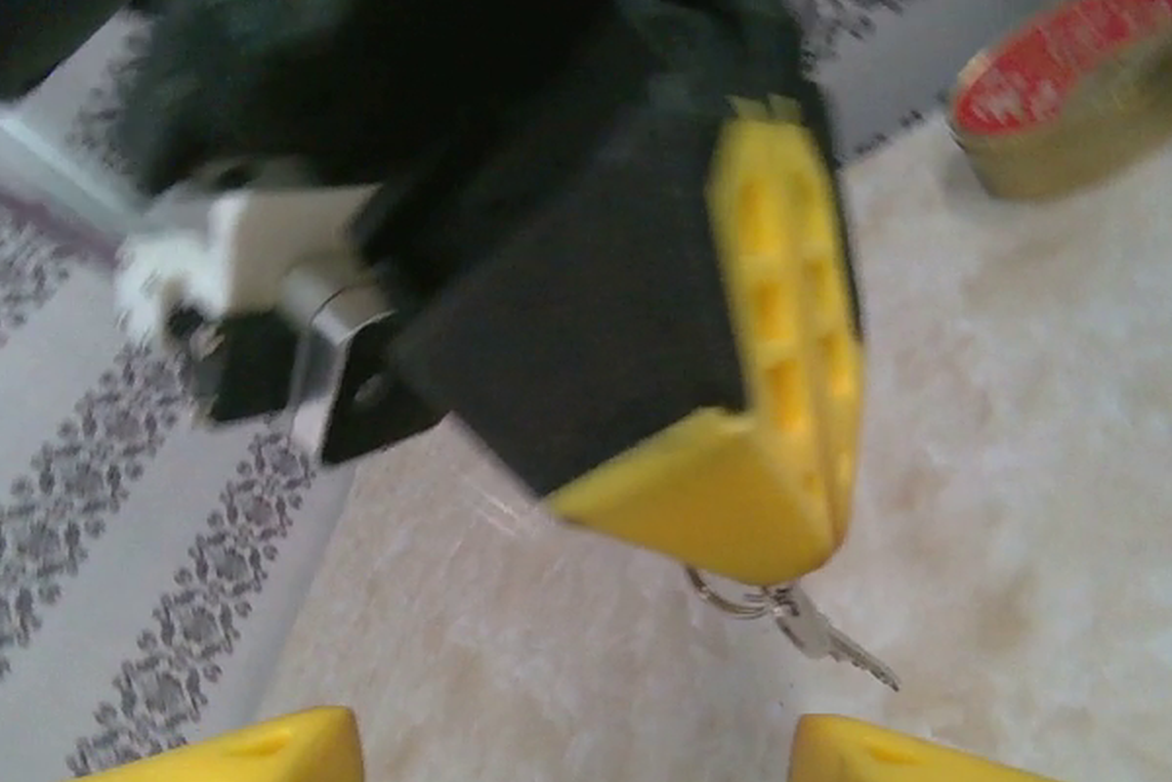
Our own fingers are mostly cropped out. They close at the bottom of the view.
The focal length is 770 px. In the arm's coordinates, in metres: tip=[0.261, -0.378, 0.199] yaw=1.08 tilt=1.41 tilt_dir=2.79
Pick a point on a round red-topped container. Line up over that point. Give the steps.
Round red-topped container: at (1081, 83)
Where the gripper would land: below the image
Offset right in the image: about 0.173 m
Offset up in the image: about 0.307 m
Image right, in the arm's axes = (cos(yaw), sin(yaw)) = (cos(1.08), sin(1.08)) = (0.471, 0.882)
Image up, in the arm's axes = (-sin(yaw), cos(yaw)) = (-0.882, 0.471)
Move = offset right * image right + offset up * image up = 0.173 * (0.471, 0.882) + 0.307 * (-0.882, 0.471) = (-0.189, 0.297) m
New position = tip + move = (0.261, -0.378) + (-0.189, 0.297) = (0.072, -0.081) m
Distance to move = sqrt((-0.189)^2 + 0.297^2) = 0.352 m
Already lined up (within 0.02 m)? 0.352 >= 0.02, so no
